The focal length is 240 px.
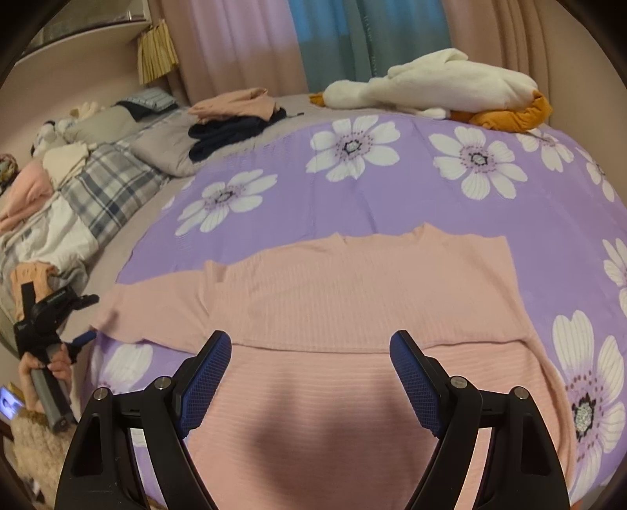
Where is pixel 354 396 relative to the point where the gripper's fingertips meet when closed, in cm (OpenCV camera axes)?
(3.3, 7.0, 5.3)

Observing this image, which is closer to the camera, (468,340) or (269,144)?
(468,340)

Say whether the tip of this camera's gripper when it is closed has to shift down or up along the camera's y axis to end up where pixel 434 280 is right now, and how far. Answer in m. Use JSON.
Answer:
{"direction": "up", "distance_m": 0.025}

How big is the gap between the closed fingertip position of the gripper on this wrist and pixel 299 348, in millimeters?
104

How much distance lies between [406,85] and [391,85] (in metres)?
0.063

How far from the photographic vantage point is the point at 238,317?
265 millimetres

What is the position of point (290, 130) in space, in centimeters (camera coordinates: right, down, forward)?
(-6.1, -38.8, 59.3)

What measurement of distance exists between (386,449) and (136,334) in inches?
13.44

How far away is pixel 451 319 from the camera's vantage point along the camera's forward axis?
0.686ft

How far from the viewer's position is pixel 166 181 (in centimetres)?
73.5

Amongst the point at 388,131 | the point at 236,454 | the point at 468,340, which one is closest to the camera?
the point at 236,454

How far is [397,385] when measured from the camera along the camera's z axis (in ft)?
0.592

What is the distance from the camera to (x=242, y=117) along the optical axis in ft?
1.969

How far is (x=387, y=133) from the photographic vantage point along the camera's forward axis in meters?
0.487

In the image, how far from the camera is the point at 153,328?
0.889ft

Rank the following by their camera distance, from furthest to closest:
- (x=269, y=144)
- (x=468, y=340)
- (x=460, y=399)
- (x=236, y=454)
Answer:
1. (x=269, y=144)
2. (x=468, y=340)
3. (x=236, y=454)
4. (x=460, y=399)

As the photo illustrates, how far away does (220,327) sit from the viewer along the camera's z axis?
258 mm

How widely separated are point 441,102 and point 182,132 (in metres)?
0.906

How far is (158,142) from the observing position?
2.203 ft

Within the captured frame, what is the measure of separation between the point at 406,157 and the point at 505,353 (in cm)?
41.5

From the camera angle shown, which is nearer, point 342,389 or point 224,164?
point 342,389

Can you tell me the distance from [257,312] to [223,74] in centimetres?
151.5

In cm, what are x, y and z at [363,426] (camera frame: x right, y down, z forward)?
(4.1, 12.5, 16.1)

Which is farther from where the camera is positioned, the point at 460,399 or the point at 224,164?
the point at 224,164

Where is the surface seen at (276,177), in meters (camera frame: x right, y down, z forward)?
(-0.086, -0.216, 0.531)

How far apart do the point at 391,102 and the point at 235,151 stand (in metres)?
0.518

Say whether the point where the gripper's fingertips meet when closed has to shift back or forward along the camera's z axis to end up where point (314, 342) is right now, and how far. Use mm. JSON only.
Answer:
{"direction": "forward", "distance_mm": 97}
